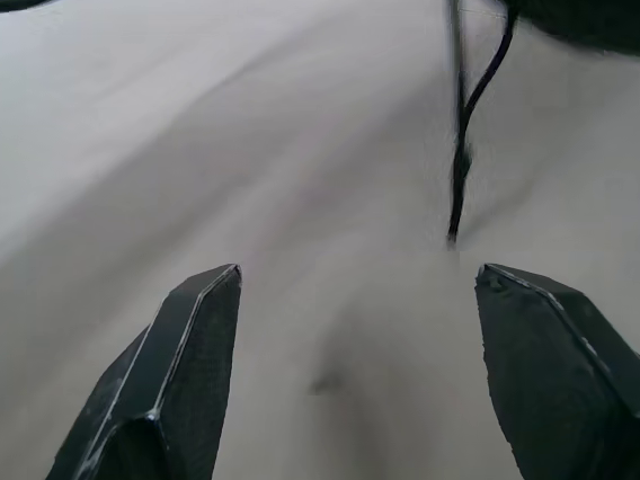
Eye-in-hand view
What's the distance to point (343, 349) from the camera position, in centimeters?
11.8
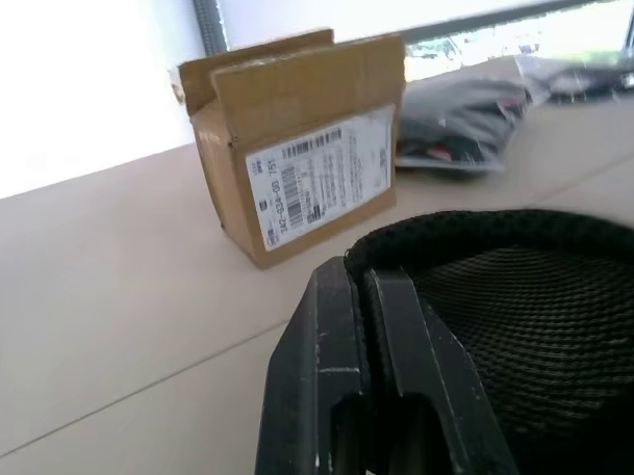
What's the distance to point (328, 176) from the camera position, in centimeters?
27.1
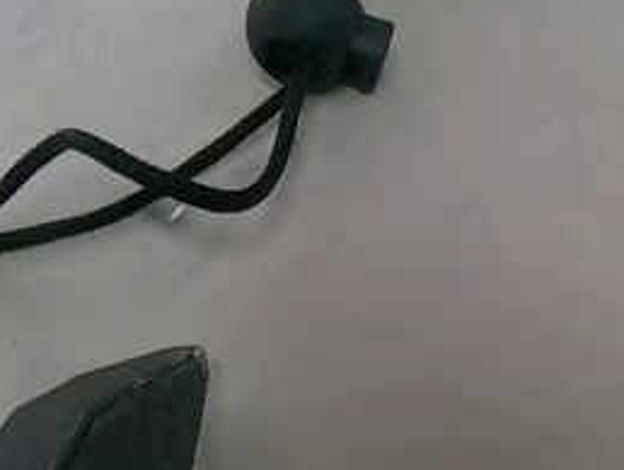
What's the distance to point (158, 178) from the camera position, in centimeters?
11.5
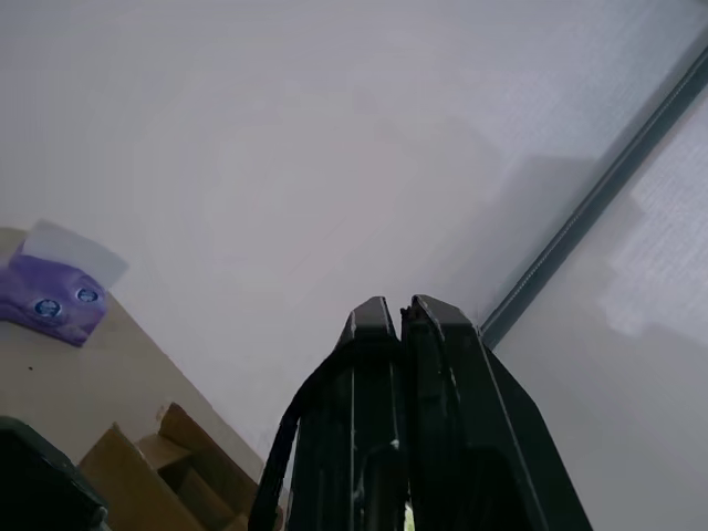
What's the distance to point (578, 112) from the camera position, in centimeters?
68.6
